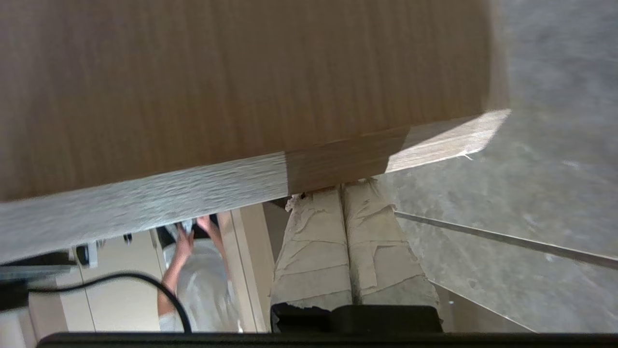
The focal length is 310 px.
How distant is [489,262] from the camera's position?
253 mm

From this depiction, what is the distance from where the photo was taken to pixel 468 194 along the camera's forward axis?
259mm

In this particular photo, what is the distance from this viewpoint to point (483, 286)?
0.870 ft

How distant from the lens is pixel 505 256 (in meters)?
0.237

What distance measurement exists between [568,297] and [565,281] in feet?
0.037

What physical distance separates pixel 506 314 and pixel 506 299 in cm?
1.3

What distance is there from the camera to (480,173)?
24.2 centimetres

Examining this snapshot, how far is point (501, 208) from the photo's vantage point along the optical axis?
23.1 centimetres

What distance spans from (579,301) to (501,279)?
0.182ft

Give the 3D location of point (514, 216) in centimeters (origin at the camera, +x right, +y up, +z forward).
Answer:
(14.7, -3.1, 22.1)

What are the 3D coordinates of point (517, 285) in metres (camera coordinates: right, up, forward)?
(0.156, -0.085, 0.232)

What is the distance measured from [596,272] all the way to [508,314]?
3.40 inches

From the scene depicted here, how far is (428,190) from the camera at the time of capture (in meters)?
0.309

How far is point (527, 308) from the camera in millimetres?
227

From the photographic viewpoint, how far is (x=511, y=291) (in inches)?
9.38

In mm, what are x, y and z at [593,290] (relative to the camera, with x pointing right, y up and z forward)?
(168, -69, 182)
